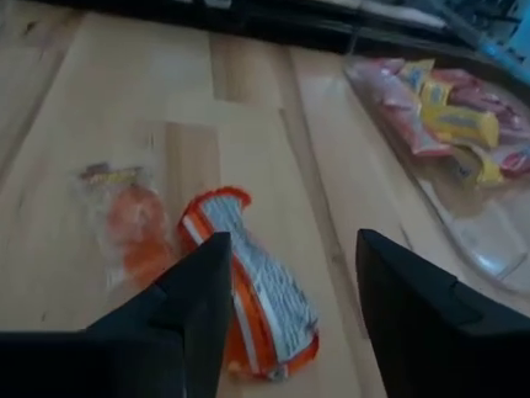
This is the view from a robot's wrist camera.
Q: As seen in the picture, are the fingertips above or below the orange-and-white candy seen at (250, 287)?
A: above
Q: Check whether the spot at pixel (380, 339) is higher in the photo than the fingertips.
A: no
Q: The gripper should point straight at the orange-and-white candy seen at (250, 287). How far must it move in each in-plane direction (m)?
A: left: 0.009 m, then down: 0.024 m
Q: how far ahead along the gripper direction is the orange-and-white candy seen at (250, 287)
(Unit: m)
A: 0.015 m
